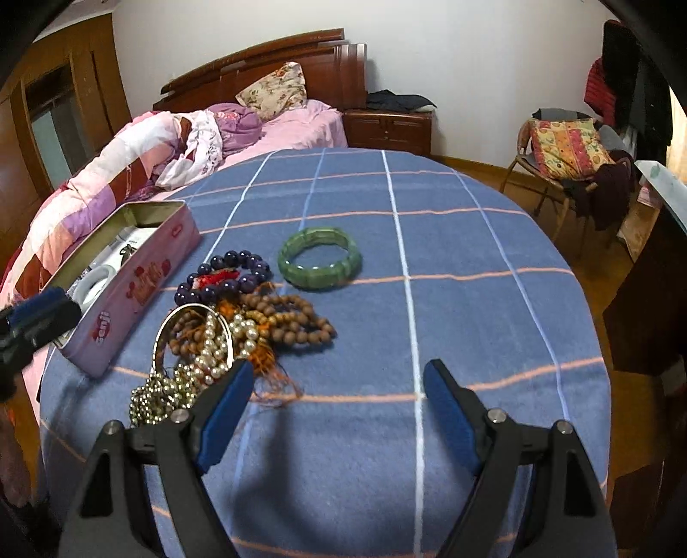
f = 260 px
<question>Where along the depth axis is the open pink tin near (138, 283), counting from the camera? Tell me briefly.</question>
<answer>That's 0.192 m.</answer>
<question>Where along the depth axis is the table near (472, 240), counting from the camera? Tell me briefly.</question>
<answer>That's 0.210 m.</answer>
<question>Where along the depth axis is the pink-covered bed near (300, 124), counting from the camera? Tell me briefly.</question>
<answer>That's 1.194 m.</answer>
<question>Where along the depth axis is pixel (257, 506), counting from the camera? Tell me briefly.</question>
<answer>That's 0.097 m.</answer>
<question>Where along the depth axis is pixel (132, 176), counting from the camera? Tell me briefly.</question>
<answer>That's 0.680 m.</answer>
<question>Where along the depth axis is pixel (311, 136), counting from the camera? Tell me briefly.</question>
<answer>That's 1.075 m.</answer>
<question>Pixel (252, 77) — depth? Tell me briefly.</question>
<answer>Pixel (252, 77) sits about 1.330 m away.</answer>
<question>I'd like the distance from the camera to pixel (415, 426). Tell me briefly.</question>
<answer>Looks like 0.121 m.</answer>
